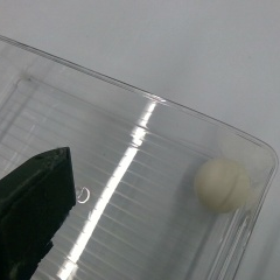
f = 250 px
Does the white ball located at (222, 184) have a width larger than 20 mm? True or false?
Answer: True
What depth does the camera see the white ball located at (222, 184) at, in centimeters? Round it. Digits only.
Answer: 17
